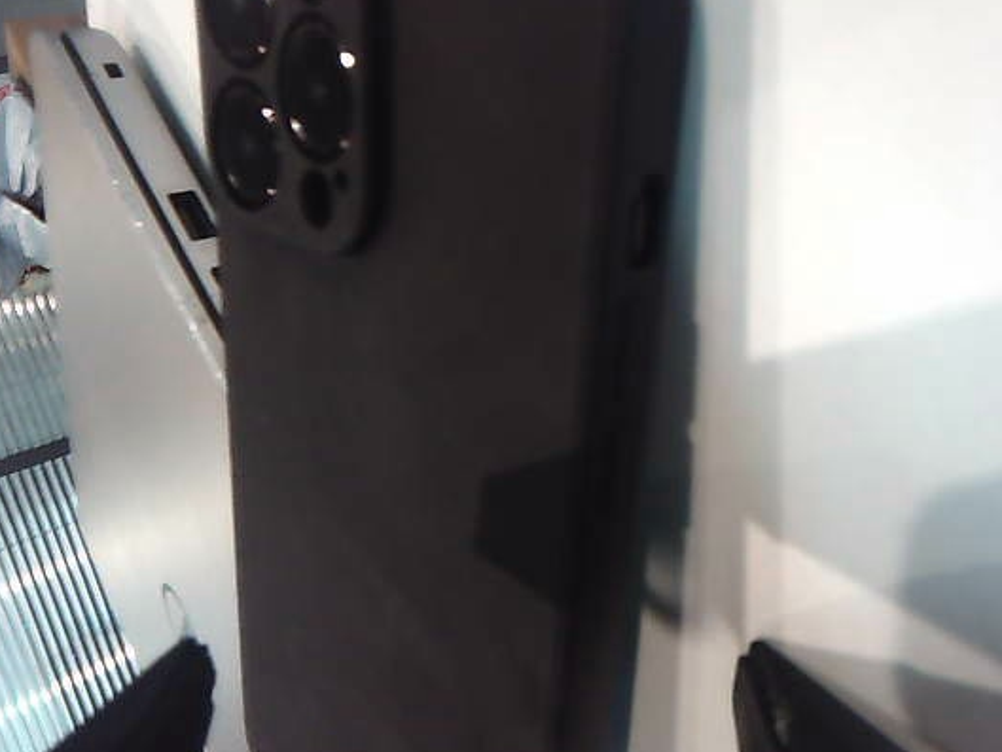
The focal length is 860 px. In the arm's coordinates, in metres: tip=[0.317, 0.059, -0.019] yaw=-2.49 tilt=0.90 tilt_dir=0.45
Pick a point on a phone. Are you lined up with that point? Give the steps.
Phone: at (442, 67)
Where the gripper would land, going straight down: (553, 633)
Offset right in the image ≈ -0.020 m
Offset up in the image ≈ 0.063 m
Image right, in the arm's axes = (cos(yaw), sin(yaw)) = (cos(-2.49), sin(-2.49)) = (-0.795, -0.606)
Image up, in the arm's axes = (-sin(yaw), cos(yaw)) = (0.606, -0.795)
Move = offset right * image right + offset up * image up = -0.020 * (-0.795, -0.606) + 0.063 * (0.606, -0.795) = (0.054, -0.038) m
Goal = tip + move = (0.317, 0.059) + (0.054, -0.038) = (0.371, 0.021) m
Length of the move = sqrt(0.054^2 + (-0.038)^2) = 0.066 m
Lined up (within 0.02 m)? 0.066 >= 0.02, so no
